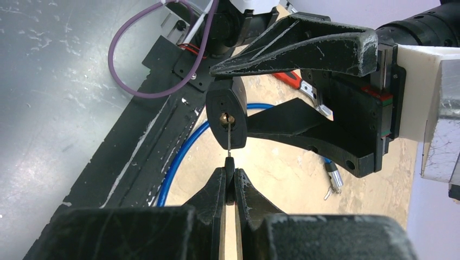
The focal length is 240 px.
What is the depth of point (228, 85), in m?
0.17
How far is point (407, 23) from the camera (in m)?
0.17
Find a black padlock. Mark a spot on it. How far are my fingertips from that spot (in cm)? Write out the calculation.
Where the fingertips would meet: at (231, 175), depth ≈ 14.8 cm
Black padlock: at (225, 95), depth ≈ 17.2 cm
Ahead = object depth - fingertip depth = 17.2 - 14.8 = 2.4 cm
Right of the fingertips ≈ -0.4 cm
Down from the fingertips ≈ -5.4 cm
Total distance = √(ahead² + right² + down²) = √(2.4² + (-0.4)² + (-5.4)²) = 5.9 cm
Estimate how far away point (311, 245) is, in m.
0.03
